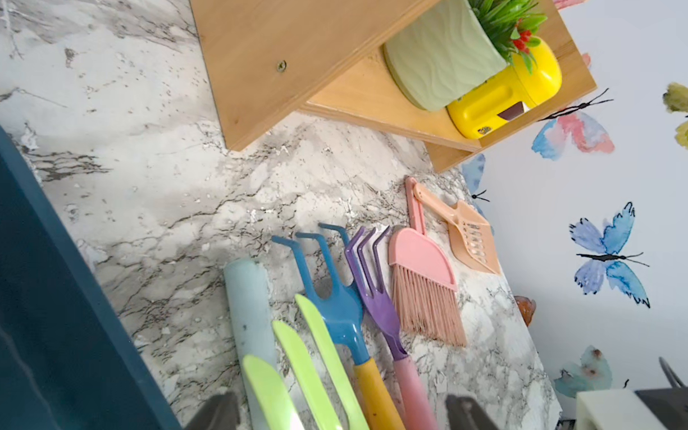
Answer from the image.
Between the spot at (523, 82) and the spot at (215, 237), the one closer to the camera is the spot at (215, 237).
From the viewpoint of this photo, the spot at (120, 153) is 22.9 cm away.
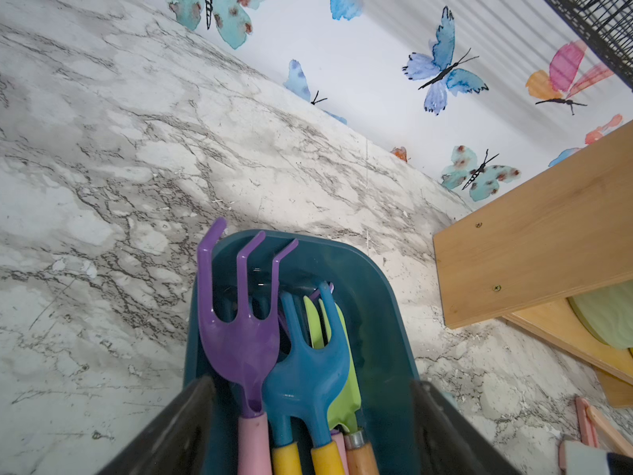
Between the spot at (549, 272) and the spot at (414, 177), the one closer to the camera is the spot at (549, 272).
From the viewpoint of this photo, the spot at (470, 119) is 48.2 cm away.
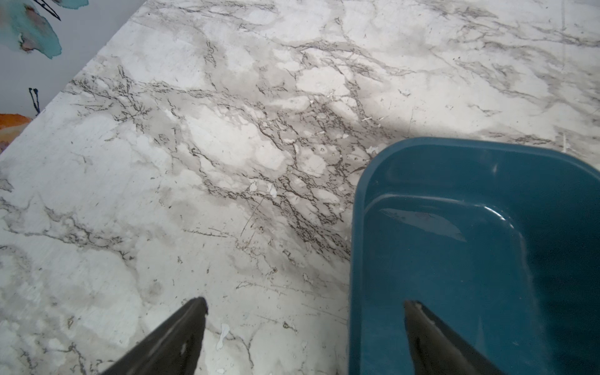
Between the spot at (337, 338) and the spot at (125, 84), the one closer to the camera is the spot at (337, 338).
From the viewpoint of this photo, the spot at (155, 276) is 17.1 cm away.
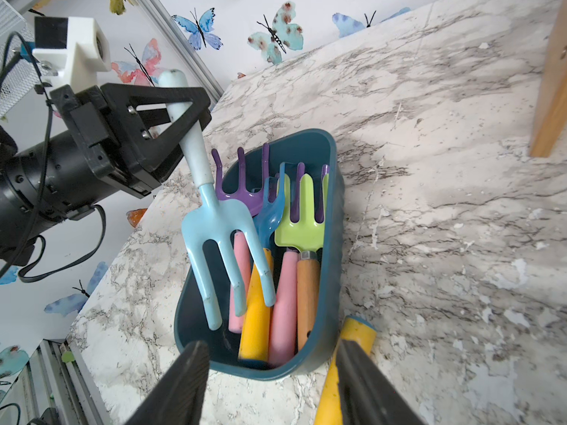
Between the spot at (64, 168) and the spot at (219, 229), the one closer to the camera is the spot at (64, 168).
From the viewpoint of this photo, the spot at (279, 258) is 28.7 cm away.
